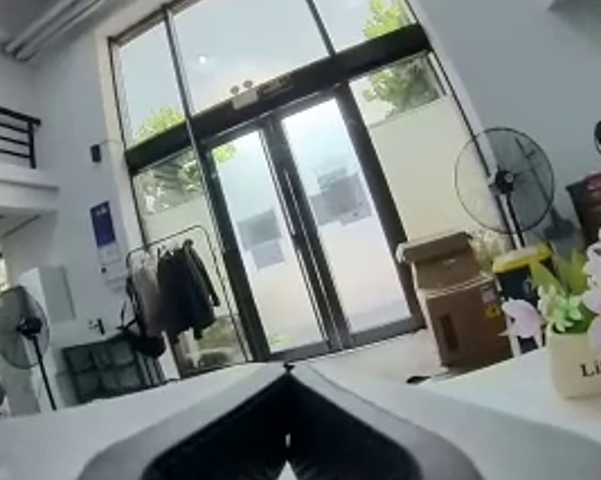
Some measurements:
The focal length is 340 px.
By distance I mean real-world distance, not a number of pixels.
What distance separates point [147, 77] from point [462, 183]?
Point [147, 77] and point [462, 183] sit about 3.58 meters from each other.
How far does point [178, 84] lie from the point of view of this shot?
Point [178, 84] appears at a camera distance of 3.34 meters.
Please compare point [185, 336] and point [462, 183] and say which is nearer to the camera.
Of point [185, 336] and point [462, 183], the one in front from the camera's view is point [462, 183].
